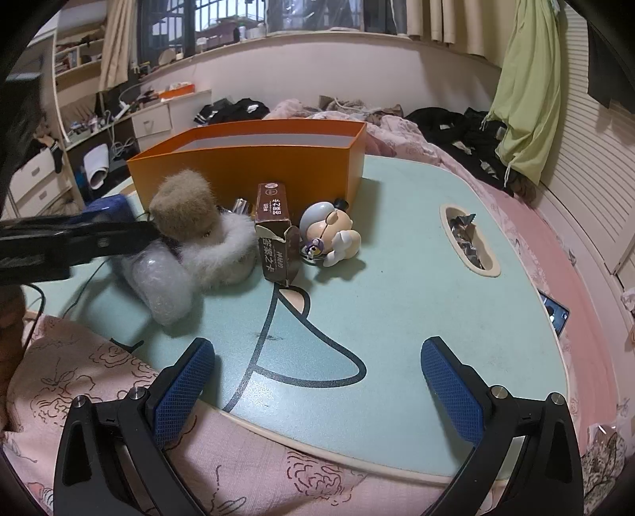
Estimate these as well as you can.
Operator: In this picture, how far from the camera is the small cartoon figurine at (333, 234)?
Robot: 16.8 cm
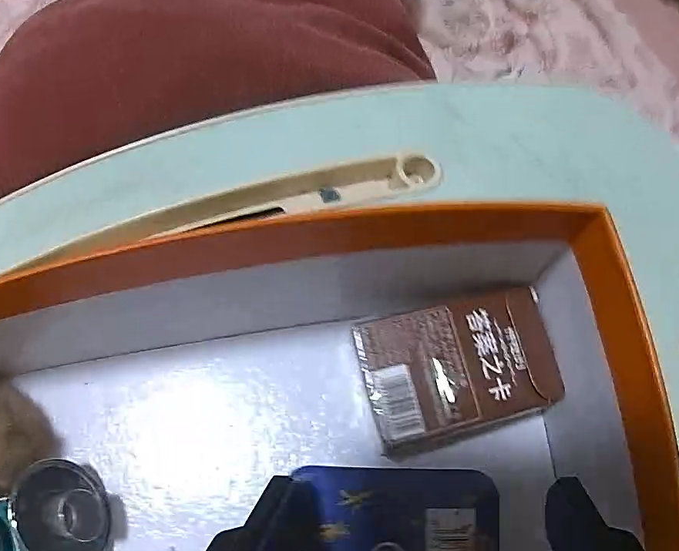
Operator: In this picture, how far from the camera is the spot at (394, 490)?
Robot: 13.2 cm
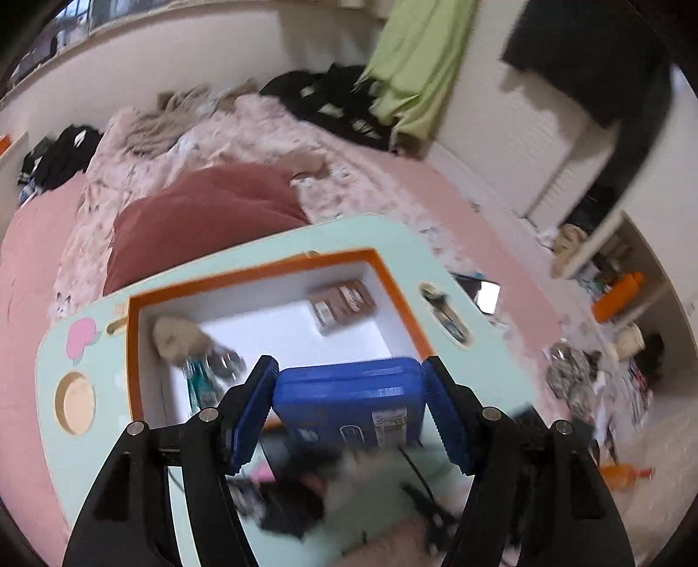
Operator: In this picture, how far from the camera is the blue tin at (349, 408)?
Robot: 9.4 cm
